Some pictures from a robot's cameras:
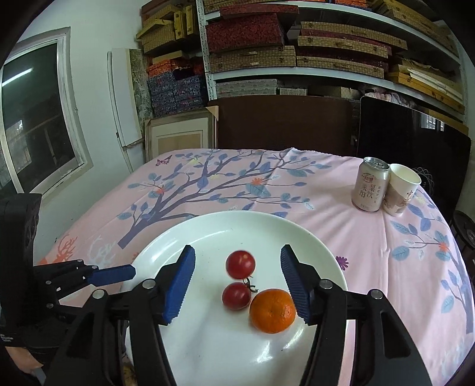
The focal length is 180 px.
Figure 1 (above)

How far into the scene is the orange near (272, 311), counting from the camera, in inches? 5.5 inches
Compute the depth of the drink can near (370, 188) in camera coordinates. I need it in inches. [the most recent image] 10.2 inches
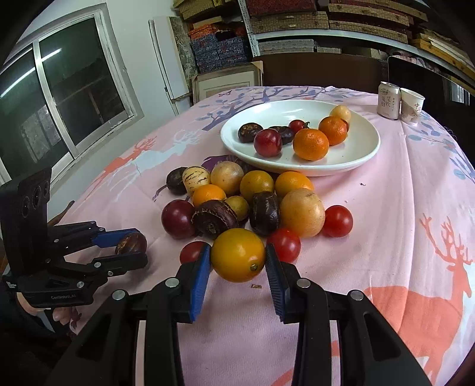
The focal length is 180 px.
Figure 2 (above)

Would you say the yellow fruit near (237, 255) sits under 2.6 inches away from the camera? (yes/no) no
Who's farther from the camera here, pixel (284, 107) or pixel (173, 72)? pixel (173, 72)
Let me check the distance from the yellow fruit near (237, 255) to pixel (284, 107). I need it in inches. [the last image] 13.6 inches
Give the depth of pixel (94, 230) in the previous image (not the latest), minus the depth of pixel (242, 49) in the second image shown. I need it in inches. -29.4 inches
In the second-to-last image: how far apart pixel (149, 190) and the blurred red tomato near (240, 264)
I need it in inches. 14.1 inches
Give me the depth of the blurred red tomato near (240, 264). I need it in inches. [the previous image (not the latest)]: 6.5 inches
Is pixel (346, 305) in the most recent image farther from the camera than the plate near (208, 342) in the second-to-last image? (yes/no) no
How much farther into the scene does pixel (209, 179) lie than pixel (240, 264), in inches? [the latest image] 4.4 inches
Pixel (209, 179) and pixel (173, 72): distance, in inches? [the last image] 60.6 inches
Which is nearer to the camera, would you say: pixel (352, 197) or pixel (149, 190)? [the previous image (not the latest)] pixel (352, 197)
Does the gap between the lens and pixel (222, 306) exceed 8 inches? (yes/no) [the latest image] no
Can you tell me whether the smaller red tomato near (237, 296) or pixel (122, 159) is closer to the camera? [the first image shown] the smaller red tomato near (237, 296)
